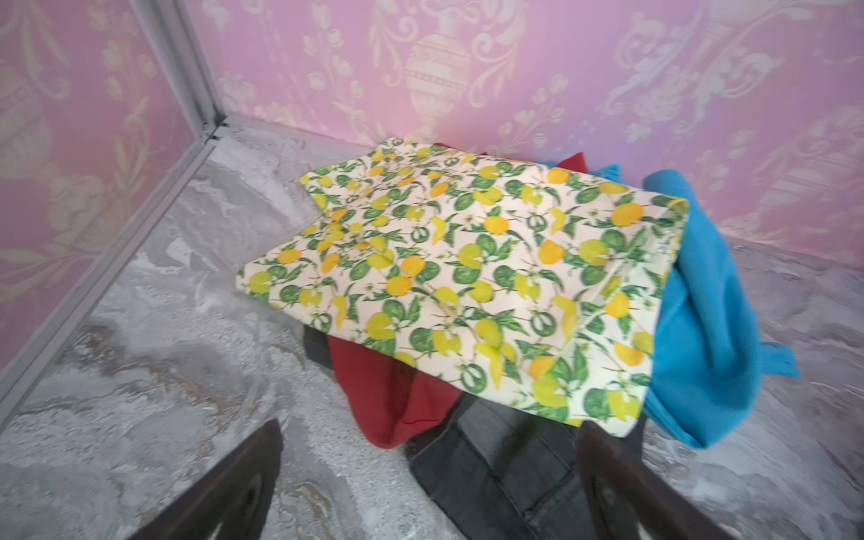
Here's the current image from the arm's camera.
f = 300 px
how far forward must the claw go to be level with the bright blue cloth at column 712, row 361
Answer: 4.6in.
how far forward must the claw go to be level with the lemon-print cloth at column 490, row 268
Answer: 6.5in.
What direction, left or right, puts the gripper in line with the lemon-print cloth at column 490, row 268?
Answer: The answer is right.
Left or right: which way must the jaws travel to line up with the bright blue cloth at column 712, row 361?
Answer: I'd say right.
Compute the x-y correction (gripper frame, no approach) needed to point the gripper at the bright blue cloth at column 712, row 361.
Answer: Shift 8.9in right and 3.2in down.
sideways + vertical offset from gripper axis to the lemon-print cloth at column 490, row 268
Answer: The gripper should go 2.1in right and 1.2in down.
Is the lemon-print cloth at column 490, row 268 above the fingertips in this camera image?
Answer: Yes.
